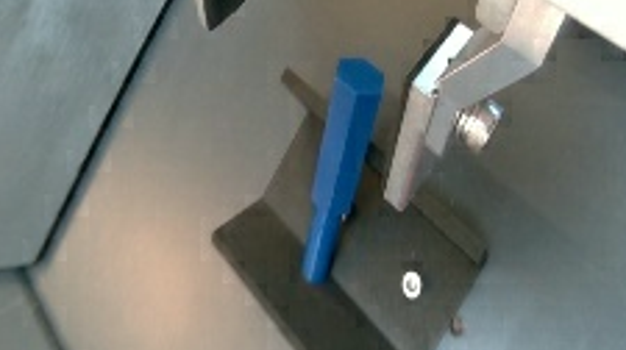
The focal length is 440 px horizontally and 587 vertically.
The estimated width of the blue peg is 1.9 centimeters.
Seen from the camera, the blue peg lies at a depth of 17.4 centimeters.
